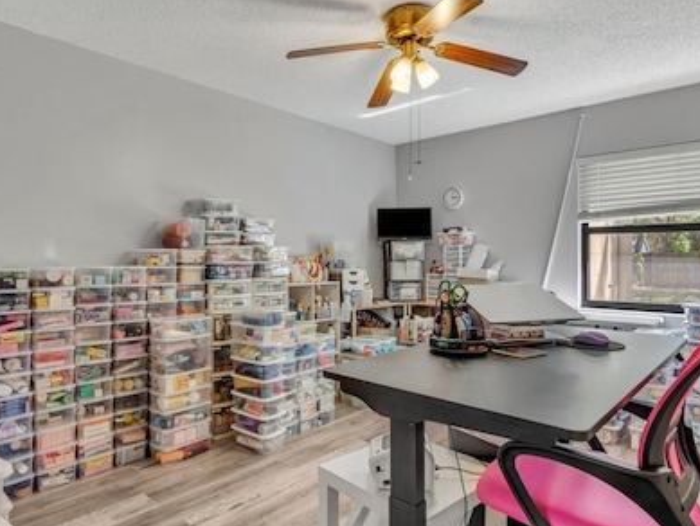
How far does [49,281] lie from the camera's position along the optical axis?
2.72 metres

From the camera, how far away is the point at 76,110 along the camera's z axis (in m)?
3.01

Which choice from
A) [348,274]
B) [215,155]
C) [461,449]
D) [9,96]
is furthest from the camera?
[348,274]

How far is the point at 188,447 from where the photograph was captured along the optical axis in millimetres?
3091

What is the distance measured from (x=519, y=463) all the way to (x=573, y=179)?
3.66 metres

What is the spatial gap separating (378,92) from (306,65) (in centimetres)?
70

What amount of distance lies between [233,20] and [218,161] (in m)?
1.32

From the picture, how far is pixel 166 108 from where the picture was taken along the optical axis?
11.3 ft

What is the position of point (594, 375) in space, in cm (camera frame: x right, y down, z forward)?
(65, 30, 130)

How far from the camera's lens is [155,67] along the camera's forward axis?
3318 millimetres

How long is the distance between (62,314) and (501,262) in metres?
3.75

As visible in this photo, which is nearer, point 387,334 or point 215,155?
point 215,155

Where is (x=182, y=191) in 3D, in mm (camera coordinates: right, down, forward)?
(-1263, -536, 3571)

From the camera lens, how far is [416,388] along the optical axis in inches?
45.5

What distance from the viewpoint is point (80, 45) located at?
2.97 metres

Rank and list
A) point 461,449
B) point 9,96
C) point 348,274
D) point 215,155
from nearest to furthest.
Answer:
point 461,449 → point 9,96 → point 215,155 → point 348,274

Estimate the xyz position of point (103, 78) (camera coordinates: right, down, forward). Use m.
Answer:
(-1.63, -1.22, 3.11)

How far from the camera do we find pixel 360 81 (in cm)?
356

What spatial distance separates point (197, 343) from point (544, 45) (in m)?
2.93

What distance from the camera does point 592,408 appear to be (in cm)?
101

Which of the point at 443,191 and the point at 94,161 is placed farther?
the point at 443,191

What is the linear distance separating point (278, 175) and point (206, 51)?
1.37 meters

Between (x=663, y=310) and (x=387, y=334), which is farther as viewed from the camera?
(x=387, y=334)
